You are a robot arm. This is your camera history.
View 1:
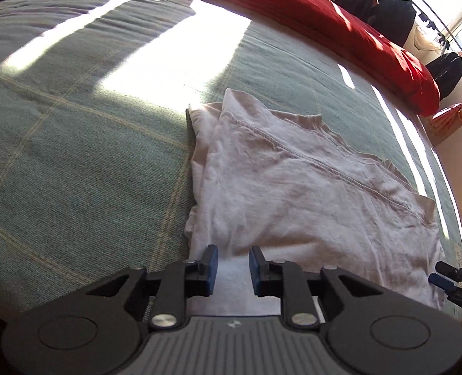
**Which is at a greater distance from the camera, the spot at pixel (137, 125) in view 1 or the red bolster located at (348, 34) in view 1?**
The red bolster located at (348, 34) in view 1.

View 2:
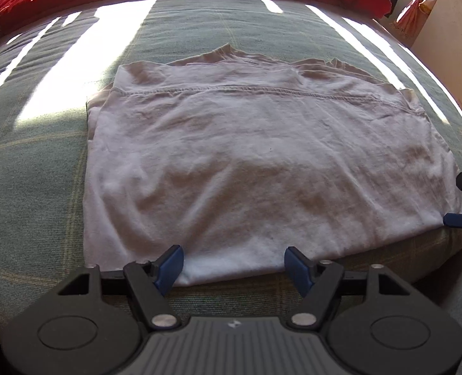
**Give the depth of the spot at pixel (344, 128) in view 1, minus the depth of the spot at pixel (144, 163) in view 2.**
194 mm.

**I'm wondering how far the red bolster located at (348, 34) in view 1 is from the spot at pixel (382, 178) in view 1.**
553 mm.

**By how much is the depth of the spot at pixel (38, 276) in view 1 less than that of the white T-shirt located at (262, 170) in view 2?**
73 mm.

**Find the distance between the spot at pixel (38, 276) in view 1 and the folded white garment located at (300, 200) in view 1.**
237 mm.

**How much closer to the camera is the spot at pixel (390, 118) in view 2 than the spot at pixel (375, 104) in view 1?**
291 mm.

